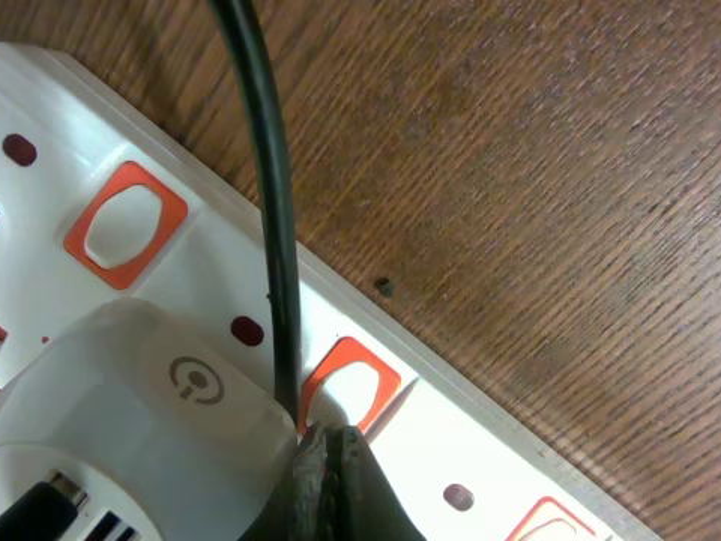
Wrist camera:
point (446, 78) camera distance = 0.100m
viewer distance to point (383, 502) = 0.063m
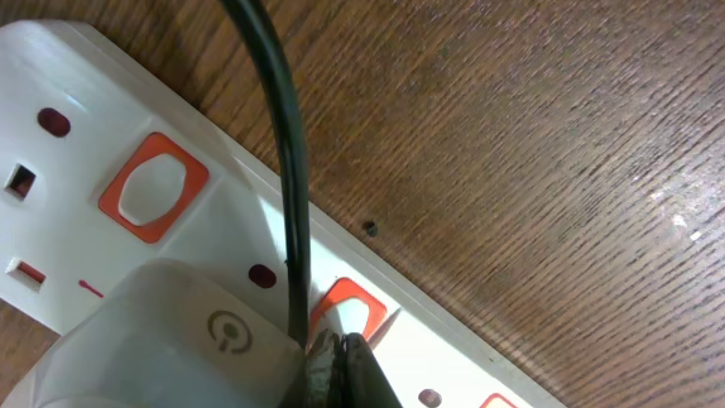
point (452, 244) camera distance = 0.119m
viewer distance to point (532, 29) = 0.097m
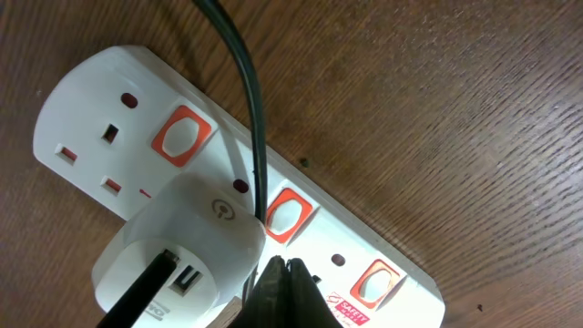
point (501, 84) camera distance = 0.121m
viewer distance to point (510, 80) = 0.120m
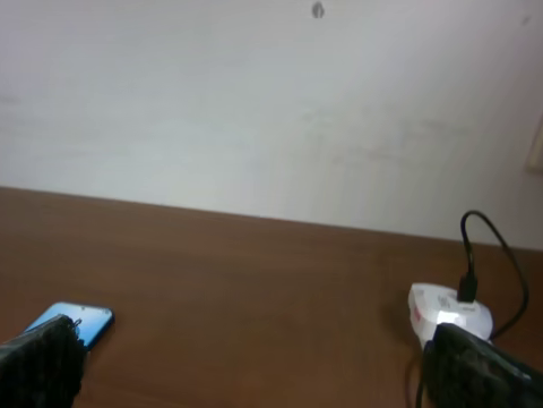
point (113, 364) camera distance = 0.339m
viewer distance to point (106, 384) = 0.318m
